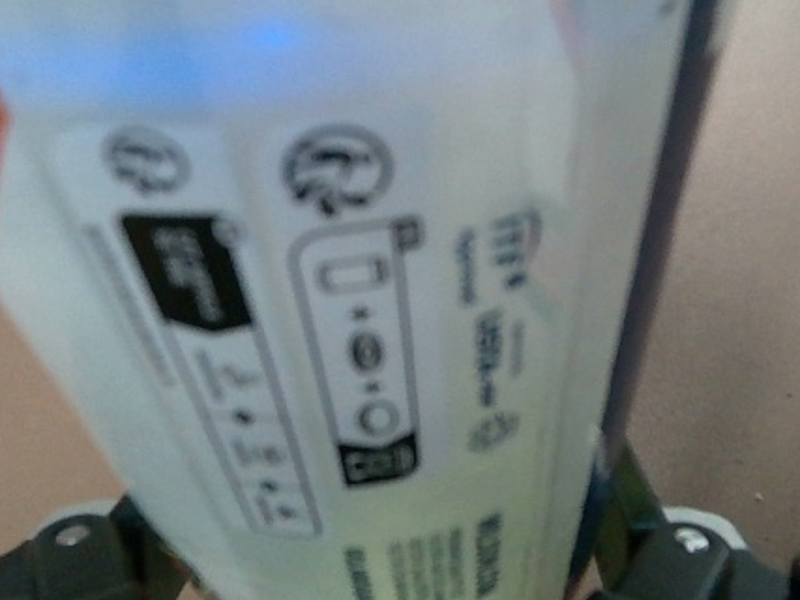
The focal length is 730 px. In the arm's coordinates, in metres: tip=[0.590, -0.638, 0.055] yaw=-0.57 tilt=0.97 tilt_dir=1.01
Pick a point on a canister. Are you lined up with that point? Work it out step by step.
Canister: at (349, 220)
Where the gripper would land, going straight down: (418, 579)
Gap right in the image ≈ 0.006 m (as if seen from straight overhead; perspective puts the point's pixel left of the landing spot)
Gap up in the image ≈ -0.043 m (as if seen from straight overhead; perspective puts the point's pixel above the landing spot)
Image right, in the arm's axes = (cos(yaw), sin(yaw)) = (cos(-0.57), sin(-0.57)) = (0.842, -0.540)
Image up, in the arm's axes = (-sin(yaw), cos(yaw)) = (0.540, 0.842)
Move = gap right · image right + gap up · image up = 0.006 · (0.842, -0.540) + (-0.043) · (0.540, 0.842) = (-0.018, -0.039) m
Target = tip + move = (0.590, -0.638) + (-0.018, -0.039) = (0.572, -0.677) m
Length of the move = √((-0.018)² + (-0.039)²) = 0.043 m
Lined up (within 0.02 m)? 0.043 ≥ 0.02, so no
